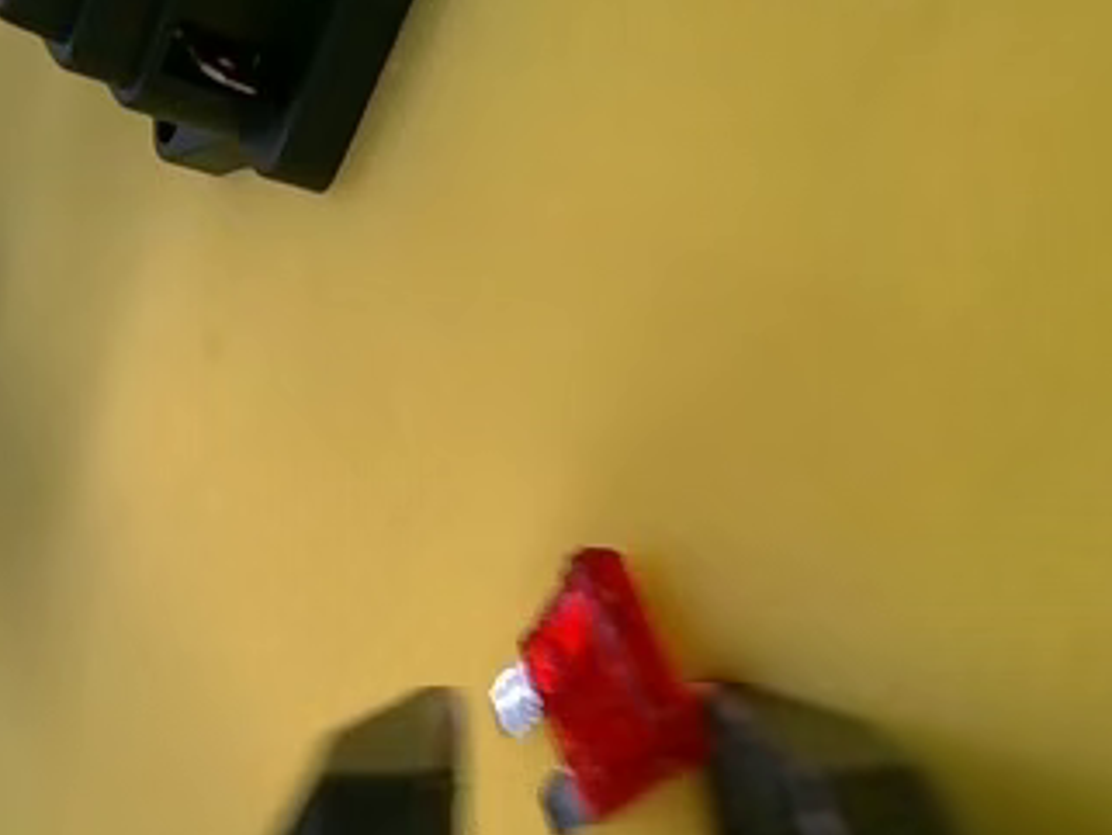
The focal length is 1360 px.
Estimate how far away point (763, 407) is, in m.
0.10
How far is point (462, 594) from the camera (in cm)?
12.5
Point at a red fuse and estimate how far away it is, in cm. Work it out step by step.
Location: (601, 691)
Edge pixels: (540, 610), (651, 794)
Apparent span = sqrt((651 - 540)**2 + (794 - 610)**2) = 215 px
Actual span ~ 1.7 cm
Distance from the camera = focal length * actual span / apparent span = 1360 * 1.7 / 215 = 10.8 cm
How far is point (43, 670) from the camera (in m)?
0.20
